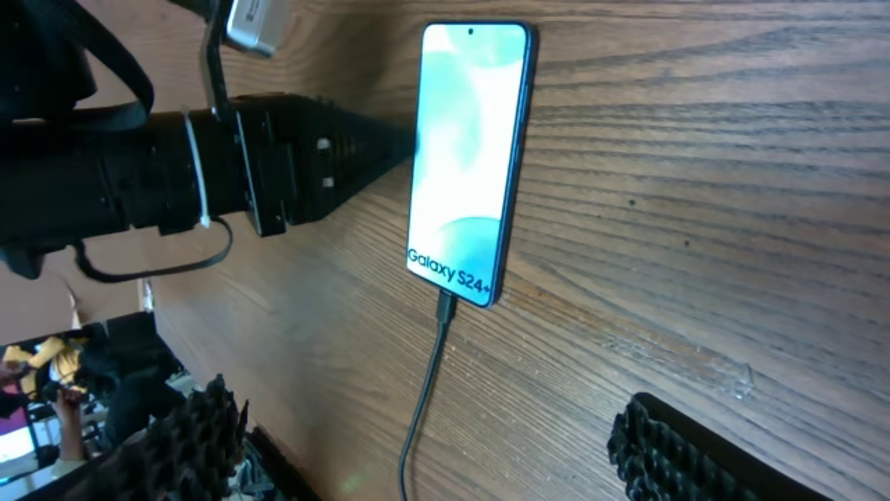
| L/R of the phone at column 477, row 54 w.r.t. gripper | Right. |
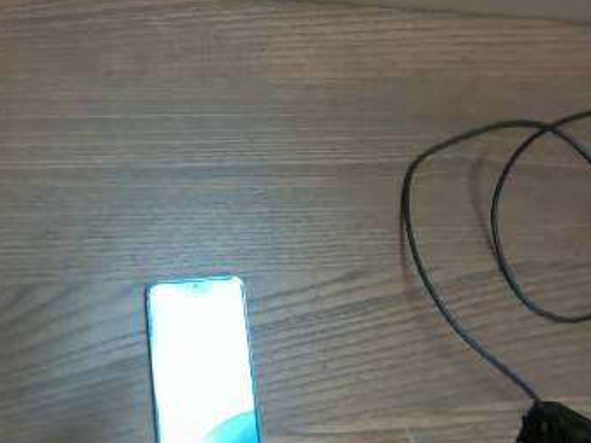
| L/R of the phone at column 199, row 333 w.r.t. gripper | Left. |
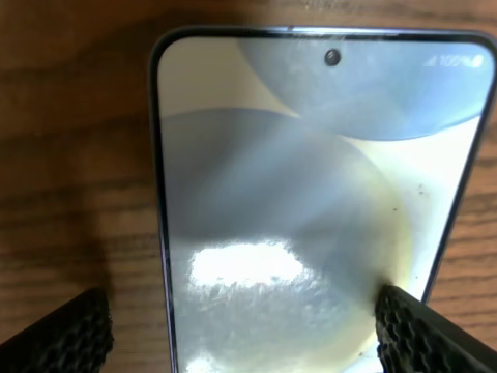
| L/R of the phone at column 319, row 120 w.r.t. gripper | Right. |
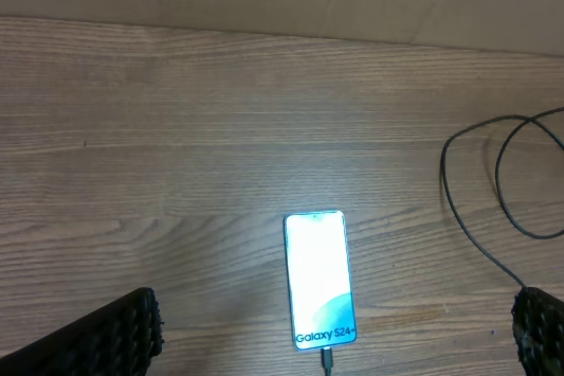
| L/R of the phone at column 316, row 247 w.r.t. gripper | Left. |
